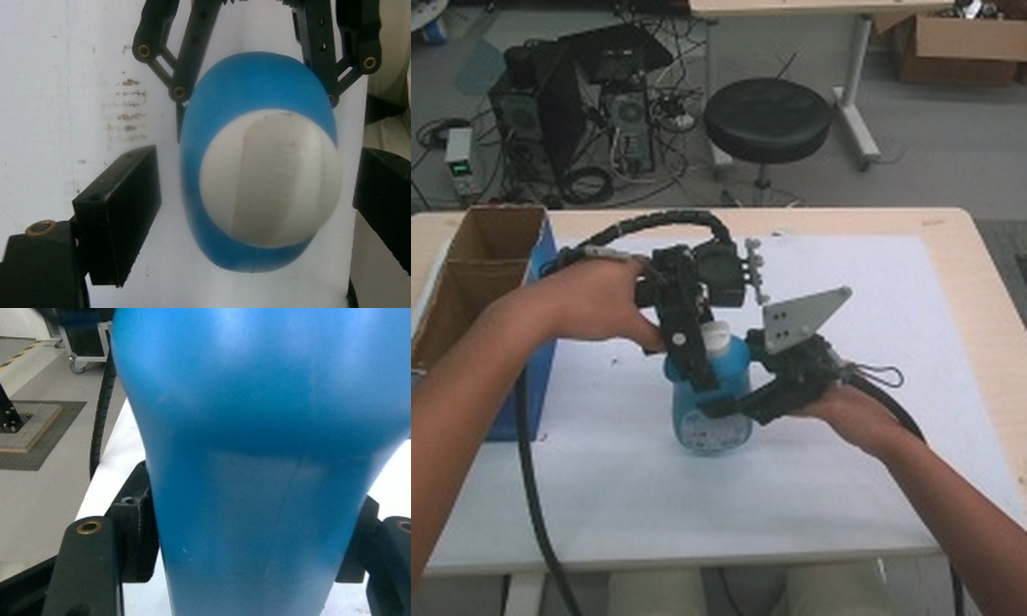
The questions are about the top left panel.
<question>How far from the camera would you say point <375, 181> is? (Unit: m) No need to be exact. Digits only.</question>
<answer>0.09</answer>
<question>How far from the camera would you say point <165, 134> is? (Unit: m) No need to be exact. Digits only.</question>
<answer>0.29</answer>
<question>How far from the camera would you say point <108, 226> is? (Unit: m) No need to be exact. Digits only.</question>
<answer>0.07</answer>
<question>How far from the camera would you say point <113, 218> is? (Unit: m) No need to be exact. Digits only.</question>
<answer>0.07</answer>
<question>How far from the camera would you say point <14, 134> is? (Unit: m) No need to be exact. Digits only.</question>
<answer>0.30</answer>
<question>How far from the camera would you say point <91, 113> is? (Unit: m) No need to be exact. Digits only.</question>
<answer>0.29</answer>
